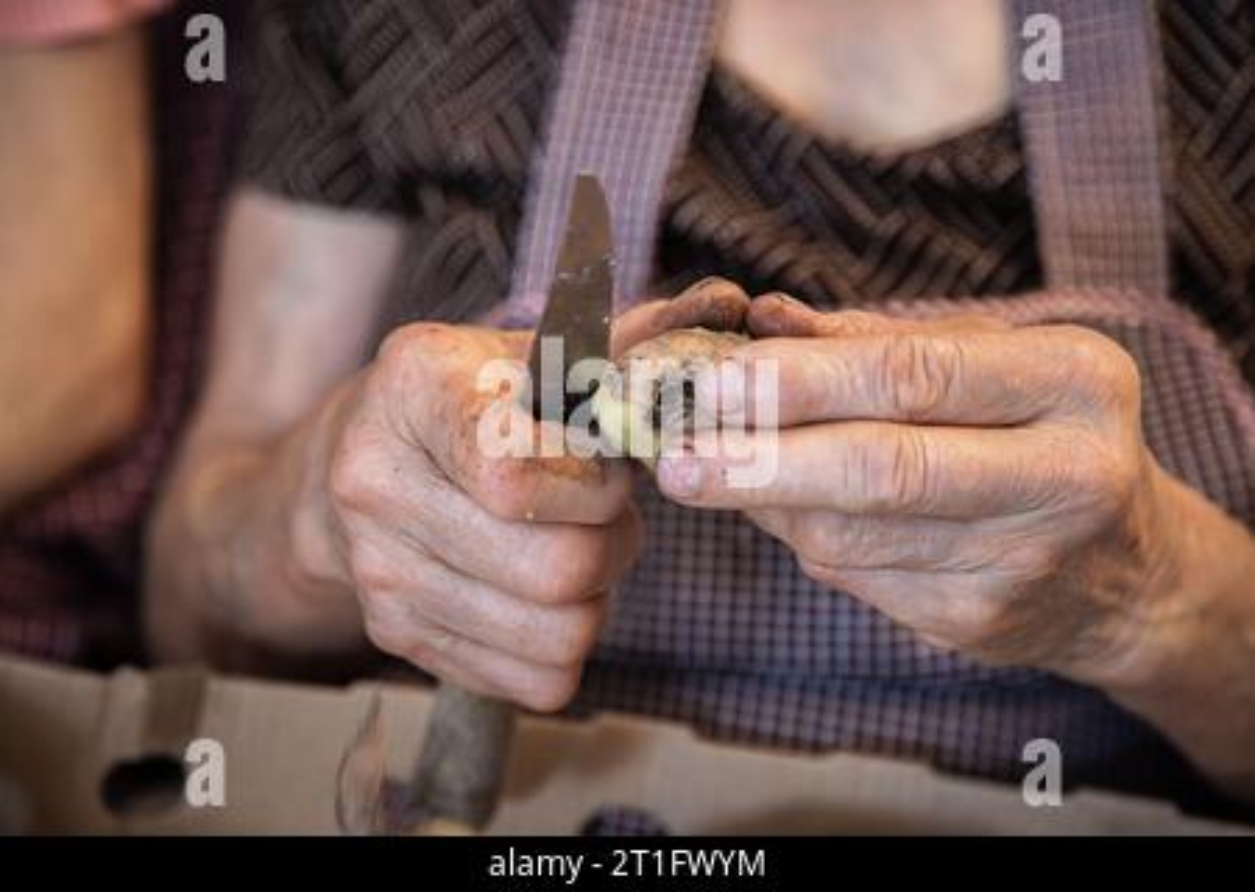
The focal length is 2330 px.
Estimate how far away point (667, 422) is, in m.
0.50
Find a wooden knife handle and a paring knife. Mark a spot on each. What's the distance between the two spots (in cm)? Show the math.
Wooden knife handle: pixel (461, 762), depth ~ 61.5 cm
Paring knife: pixel (453, 709), depth ~ 61.2 cm
Gap across the image ~ 1.5 cm
Depth gap = 61.5 - 61.2 = 0.3 cm
Straight-line distance = sqrt(gap across the image**2 + depth gap**2) = sqrt(1.5**2 + 0.3**2) = 1.5 cm
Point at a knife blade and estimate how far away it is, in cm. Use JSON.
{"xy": [575, 305], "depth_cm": 49.5}
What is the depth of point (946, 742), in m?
0.66
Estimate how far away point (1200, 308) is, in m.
0.64
